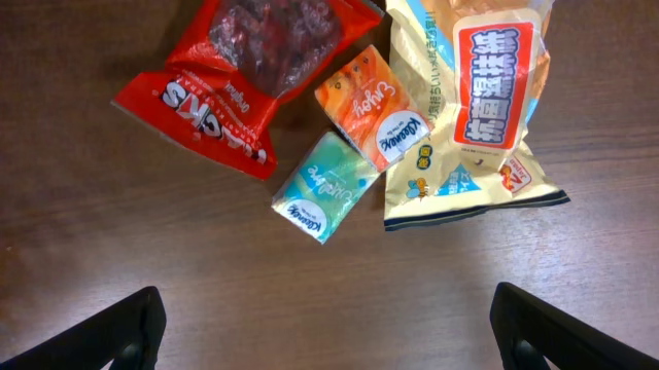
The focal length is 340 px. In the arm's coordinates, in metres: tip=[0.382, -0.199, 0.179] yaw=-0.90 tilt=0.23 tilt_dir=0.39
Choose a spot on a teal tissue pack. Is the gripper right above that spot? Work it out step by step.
Teal tissue pack: pixel (321, 185)
Where the gripper would land: (315, 181)
Error right in the picture ≈ 0.004 m
Error up in the picture ≈ -0.003 m
Picture right, in the arm's axes = (cos(yaw), sin(yaw)) = (cos(-0.90), sin(-0.90)) = (0.622, -0.783)
Picture up, in the arm's axes = (-sin(yaw), cos(yaw)) = (0.783, 0.622)
Move = error right * picture right + error up * picture up = 0.004 * (0.622, -0.783) + (-0.003) * (0.783, 0.622) = (0.000, -0.005) m
Goal = tip + move = (0.382, -0.199) + (0.000, -0.005) = (0.382, -0.204) m
Distance to move = sqrt(0.000^2 + (-0.005)^2) = 0.005 m
Lined up (within 0.02 m)? 0.005 < 0.02, so yes
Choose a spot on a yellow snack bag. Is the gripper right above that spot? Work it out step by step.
Yellow snack bag: pixel (479, 113)
Where the gripper would land: (315, 181)
Error right in the picture ≈ 0.119 m
Error up in the picture ≈ 0.050 m
Picture right, in the arm's axes = (cos(yaw), sin(yaw)) = (cos(-0.90), sin(-0.90)) = (0.622, -0.783)
Picture up, in the arm's axes = (-sin(yaw), cos(yaw)) = (0.783, 0.622)
Move = error right * picture right + error up * picture up = 0.119 * (0.622, -0.783) + 0.050 * (0.783, 0.622) = (0.113, -0.062) m
Goal = tip + move = (0.382, -0.199) + (0.113, -0.062) = (0.495, -0.261) m
Distance to move = sqrt(0.113^2 + (-0.062)^2) = 0.129 m
Lined up (within 0.02 m)? 0.129 >= 0.02, so no
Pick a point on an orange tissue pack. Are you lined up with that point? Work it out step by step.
Orange tissue pack: pixel (372, 103)
Where the gripper would land: (315, 181)
Error right in the picture ≈ 0.038 m
Error up in the picture ≈ 0.057 m
Picture right, in the arm's axes = (cos(yaw), sin(yaw)) = (cos(-0.90), sin(-0.90)) = (0.622, -0.783)
Picture up, in the arm's axes = (-sin(yaw), cos(yaw)) = (0.783, 0.622)
Move = error right * picture right + error up * picture up = 0.038 * (0.622, -0.783) + 0.057 * (0.783, 0.622) = (0.068, 0.006) m
Goal = tip + move = (0.382, -0.199) + (0.068, 0.006) = (0.450, -0.193) m
Distance to move = sqrt(0.068^2 + 0.006^2) = 0.068 m
Lined up (within 0.02 m)? 0.068 >= 0.02, so no
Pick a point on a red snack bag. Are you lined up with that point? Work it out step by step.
Red snack bag: pixel (247, 71)
Where the gripper would land: (315, 181)
Error right in the picture ≈ -0.046 m
Error up in the picture ≈ 0.077 m
Picture right, in the arm's axes = (cos(yaw), sin(yaw)) = (cos(-0.90), sin(-0.90)) = (0.622, -0.783)
Picture up, in the arm's axes = (-sin(yaw), cos(yaw)) = (0.783, 0.622)
Move = error right * picture right + error up * picture up = -0.046 * (0.622, -0.783) + 0.077 * (0.783, 0.622) = (0.032, 0.084) m
Goal = tip + move = (0.382, -0.199) + (0.032, 0.084) = (0.414, -0.115) m
Distance to move = sqrt(0.032^2 + 0.084^2) = 0.090 m
Lined up (within 0.02 m)? 0.090 >= 0.02, so no
